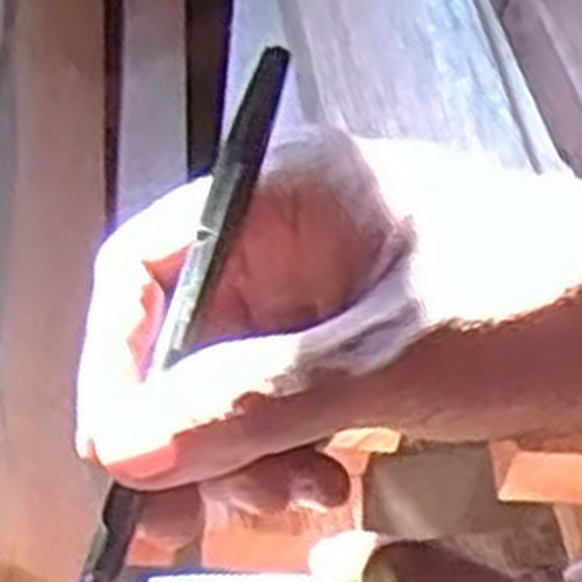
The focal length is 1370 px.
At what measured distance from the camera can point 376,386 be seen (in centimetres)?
26.7

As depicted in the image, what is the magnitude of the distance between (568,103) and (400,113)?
0.08m

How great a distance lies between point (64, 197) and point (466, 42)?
0.802ft

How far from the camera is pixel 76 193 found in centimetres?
74.3

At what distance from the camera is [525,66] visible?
623 millimetres

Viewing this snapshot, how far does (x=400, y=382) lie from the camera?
0.27m

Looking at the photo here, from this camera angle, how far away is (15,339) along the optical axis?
60.6 centimetres

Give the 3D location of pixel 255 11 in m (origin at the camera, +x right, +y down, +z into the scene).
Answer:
(-0.016, -0.122, 0.607)

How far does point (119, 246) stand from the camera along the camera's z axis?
294mm

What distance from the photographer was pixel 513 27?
636 mm

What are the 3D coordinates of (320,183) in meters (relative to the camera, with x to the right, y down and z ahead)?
(0.006, -0.022, 0.287)

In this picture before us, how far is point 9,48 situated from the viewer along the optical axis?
75.6 centimetres

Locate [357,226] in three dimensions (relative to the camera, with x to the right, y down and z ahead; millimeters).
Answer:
(13, -13, 282)

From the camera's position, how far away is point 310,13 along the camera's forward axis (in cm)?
59.1
